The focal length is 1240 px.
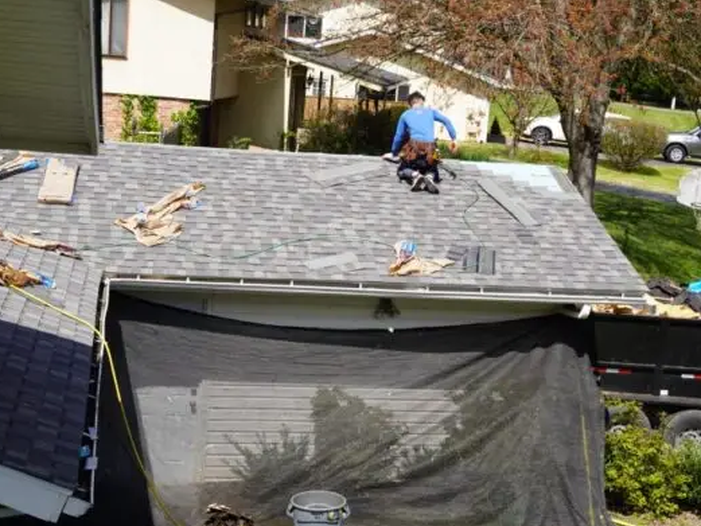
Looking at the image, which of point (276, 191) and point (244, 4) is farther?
point (244, 4)

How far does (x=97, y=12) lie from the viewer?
5.63 metres

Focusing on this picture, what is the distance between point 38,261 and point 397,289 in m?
3.52

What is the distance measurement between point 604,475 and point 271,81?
21585 millimetres

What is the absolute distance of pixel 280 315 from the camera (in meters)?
12.8

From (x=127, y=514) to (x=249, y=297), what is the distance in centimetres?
257

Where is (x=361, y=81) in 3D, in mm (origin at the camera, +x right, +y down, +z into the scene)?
(266, -4493, 30673)

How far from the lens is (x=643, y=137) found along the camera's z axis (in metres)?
37.4

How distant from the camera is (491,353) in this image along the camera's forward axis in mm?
12670

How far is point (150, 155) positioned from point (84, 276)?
3089 millimetres

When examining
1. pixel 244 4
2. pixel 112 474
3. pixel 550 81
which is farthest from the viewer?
pixel 244 4

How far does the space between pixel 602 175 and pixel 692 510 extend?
76.2 feet

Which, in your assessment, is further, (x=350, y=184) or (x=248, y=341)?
(x=350, y=184)

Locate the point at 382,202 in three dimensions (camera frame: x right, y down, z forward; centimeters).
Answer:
(36, -68, 1402)

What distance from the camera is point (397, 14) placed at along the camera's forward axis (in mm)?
20355

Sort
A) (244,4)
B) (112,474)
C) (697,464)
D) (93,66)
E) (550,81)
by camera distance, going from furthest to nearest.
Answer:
(244,4) > (550,81) > (697,464) > (112,474) > (93,66)

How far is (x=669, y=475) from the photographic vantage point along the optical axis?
13335 mm

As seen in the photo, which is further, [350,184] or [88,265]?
[350,184]

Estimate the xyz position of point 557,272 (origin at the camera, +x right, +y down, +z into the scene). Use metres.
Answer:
(2.16, 0.10, 13.00)

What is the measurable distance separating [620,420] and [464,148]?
898 inches

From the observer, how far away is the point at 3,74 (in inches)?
266

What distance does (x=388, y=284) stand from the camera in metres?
12.4

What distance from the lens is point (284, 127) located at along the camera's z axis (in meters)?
32.9
